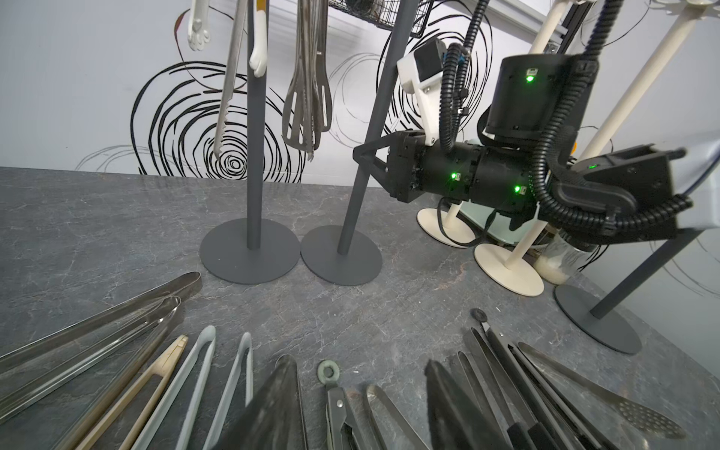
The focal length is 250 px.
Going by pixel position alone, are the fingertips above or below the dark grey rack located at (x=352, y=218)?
below
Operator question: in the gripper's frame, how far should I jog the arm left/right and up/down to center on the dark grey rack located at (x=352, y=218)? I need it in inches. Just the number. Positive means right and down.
(-0.3, 3.0)
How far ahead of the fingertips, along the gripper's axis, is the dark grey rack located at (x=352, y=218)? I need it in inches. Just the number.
11.4
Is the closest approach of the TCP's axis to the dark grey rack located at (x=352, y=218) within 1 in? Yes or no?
no
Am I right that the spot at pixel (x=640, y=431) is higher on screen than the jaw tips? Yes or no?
no
